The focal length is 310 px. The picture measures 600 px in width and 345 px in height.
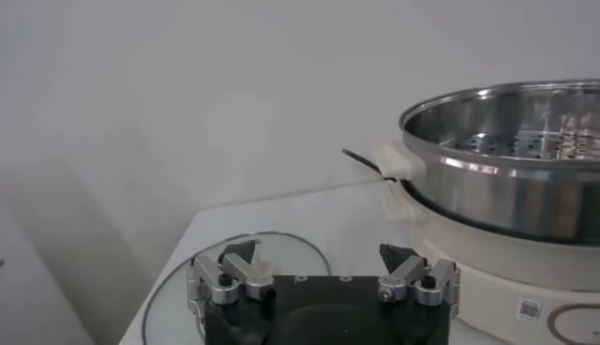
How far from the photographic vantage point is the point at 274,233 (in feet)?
1.840

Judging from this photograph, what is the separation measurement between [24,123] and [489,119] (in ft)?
2.787

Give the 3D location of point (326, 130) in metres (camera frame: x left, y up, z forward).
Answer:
(-0.051, 0.088, 0.632)

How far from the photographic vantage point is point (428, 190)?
12.45 inches

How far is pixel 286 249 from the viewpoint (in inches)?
20.22

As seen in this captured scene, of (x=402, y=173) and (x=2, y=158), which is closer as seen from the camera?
(x=402, y=173)

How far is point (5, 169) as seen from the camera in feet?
2.144

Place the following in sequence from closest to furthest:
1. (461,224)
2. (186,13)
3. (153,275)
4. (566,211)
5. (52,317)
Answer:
1. (566,211)
2. (461,224)
3. (186,13)
4. (52,317)
5. (153,275)

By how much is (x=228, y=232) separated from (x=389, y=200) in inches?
13.70

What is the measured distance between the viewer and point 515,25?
562 mm

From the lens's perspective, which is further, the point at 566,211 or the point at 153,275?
the point at 153,275

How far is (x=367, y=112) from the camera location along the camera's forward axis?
2.027 ft

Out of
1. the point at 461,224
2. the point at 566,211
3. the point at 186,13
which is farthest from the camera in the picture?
the point at 186,13

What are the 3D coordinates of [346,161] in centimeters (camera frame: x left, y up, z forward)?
(-9.5, 2.6, 65.9)

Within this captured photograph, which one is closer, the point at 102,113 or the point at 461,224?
the point at 461,224

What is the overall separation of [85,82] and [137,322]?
452 millimetres

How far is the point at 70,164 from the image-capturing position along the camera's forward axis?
25.76 inches

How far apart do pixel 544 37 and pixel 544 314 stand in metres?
0.538

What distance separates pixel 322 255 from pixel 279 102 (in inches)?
12.00

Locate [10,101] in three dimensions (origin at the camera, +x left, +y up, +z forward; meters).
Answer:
(0.570, 0.141, 0.599)

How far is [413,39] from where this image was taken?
0.566 m

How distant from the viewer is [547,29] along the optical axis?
0.567 m

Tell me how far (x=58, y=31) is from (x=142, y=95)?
0.564ft
